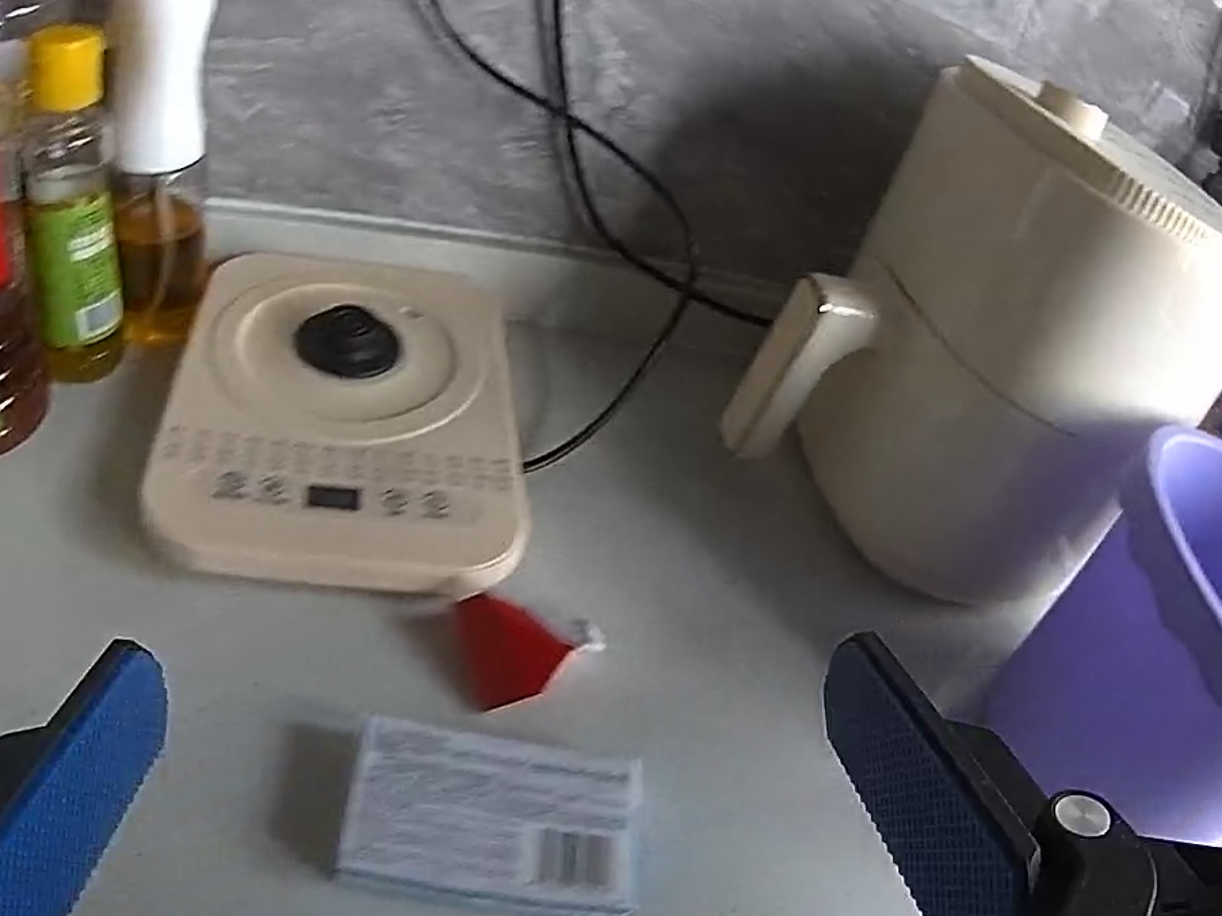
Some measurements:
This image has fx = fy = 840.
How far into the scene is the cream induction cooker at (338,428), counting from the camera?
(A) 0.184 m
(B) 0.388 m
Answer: (B) 0.388 m
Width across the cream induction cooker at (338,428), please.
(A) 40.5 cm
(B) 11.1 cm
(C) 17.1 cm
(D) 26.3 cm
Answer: (C) 17.1 cm
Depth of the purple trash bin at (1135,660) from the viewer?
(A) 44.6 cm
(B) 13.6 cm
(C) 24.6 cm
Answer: (C) 24.6 cm
